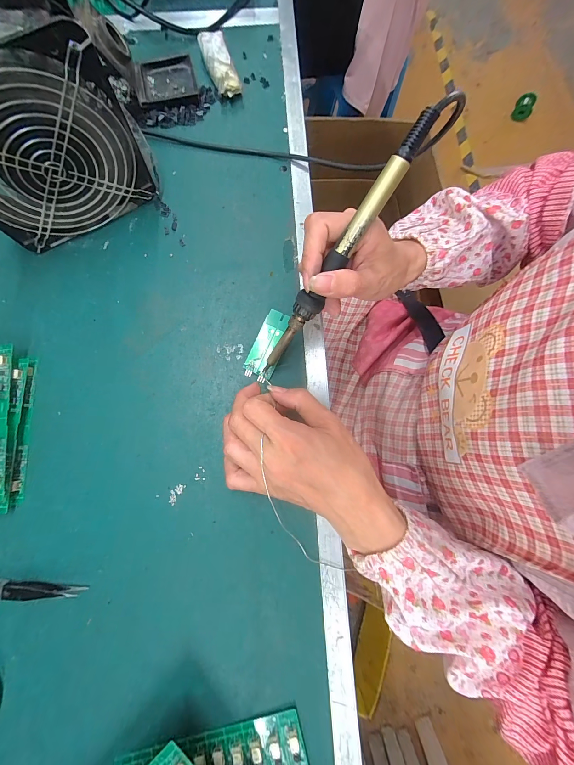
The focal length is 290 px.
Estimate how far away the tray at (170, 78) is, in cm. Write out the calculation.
Endpoints: (135, 89), (195, 78)
Physical size ~ 7.4 cm
Size in pixels = sqrt((195 - 135)**2 + (89 - 78)**2) = 61 px
Depth = focal length * physical size / size in pixels = 290 * 7.4 / 61 = 35.2 cm
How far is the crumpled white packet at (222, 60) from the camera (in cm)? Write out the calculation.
Endpoints: (207, 31), (232, 98)
Physical size ~ 8.7 cm
Size in pixels = sqrt((232 - 207)**2 + (98 - 31)**2) = 72 px
Depth = focal length * physical size / size in pixels = 290 * 8.7 / 72 = 35.0 cm
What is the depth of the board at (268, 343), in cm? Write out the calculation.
Endpoints: (281, 312), (248, 377)
Physical size ~ 7.0 cm
Size in pixels = sqrt((281 - 248)**2 + (377 - 312)**2) = 73 px
Depth = focal length * physical size / size in pixels = 290 * 7.0 / 73 = 27.8 cm
